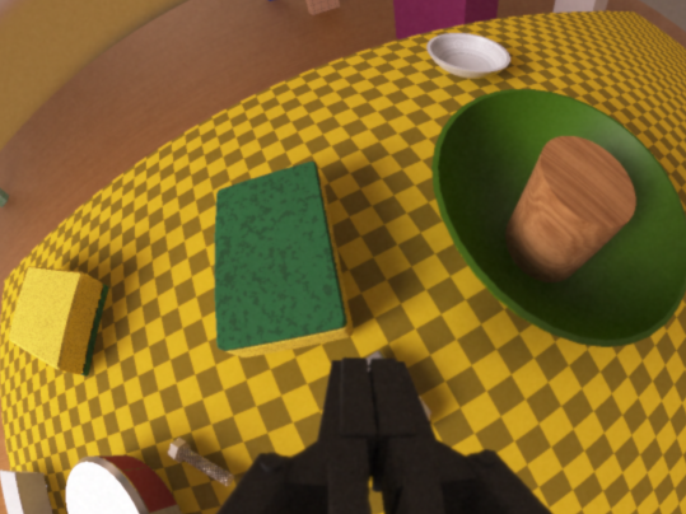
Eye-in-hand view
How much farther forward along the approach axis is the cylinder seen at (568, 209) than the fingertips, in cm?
1.1 cm forward.
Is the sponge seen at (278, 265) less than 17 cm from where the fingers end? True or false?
true
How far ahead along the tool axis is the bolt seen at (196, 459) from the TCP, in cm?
1.6 cm in the pointing direction.
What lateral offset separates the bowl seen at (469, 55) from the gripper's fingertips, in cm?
My estimate is 11.1 cm to the right.
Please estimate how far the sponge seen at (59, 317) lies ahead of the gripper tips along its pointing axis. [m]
I'd say 0.058 m.
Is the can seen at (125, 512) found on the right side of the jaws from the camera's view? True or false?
false
